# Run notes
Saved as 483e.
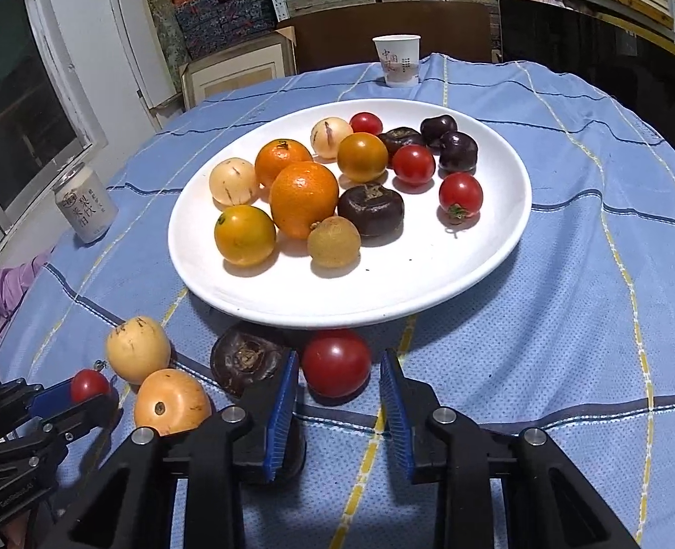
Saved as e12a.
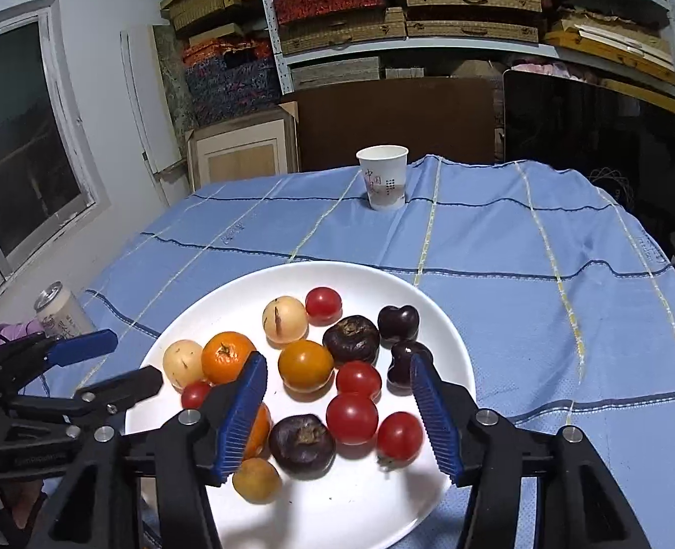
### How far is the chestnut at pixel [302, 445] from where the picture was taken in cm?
~16.3 centimetres.

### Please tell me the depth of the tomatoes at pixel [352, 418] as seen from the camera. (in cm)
~16.6 centimetres.

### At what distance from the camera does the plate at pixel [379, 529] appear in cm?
~11.9 centimetres.

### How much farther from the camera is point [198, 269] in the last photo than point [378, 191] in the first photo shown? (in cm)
21.3 centimetres.

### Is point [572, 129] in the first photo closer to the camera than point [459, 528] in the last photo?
No.

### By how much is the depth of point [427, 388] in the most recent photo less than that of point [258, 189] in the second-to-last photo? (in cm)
14.9 centimetres.

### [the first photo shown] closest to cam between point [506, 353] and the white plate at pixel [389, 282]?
Point [506, 353].

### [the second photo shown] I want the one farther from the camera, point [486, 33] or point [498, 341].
Point [486, 33].

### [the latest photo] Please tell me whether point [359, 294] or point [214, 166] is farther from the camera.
Point [214, 166].

